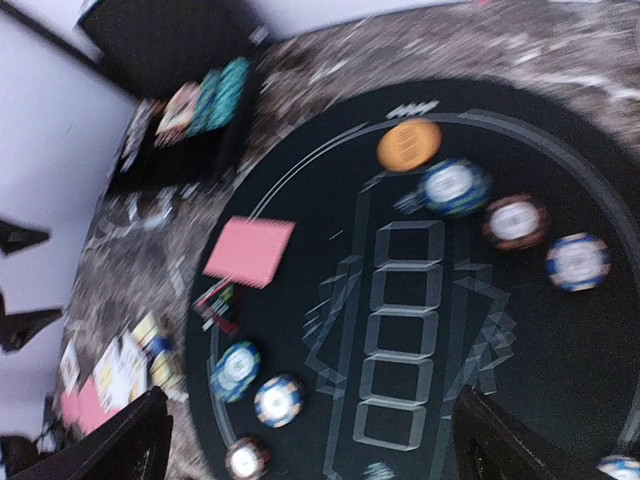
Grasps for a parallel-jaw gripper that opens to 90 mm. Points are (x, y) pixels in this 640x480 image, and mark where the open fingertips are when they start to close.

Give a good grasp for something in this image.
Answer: [[277, 362], [288, 435]]

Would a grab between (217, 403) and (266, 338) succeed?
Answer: Yes

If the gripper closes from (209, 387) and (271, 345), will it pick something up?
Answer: Yes

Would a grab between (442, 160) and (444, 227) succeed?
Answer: Yes

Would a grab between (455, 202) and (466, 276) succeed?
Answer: No

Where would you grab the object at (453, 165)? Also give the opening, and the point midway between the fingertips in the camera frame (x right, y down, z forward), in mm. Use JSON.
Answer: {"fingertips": [[435, 157], [470, 232]], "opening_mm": 75, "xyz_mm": [113, -38, 257]}

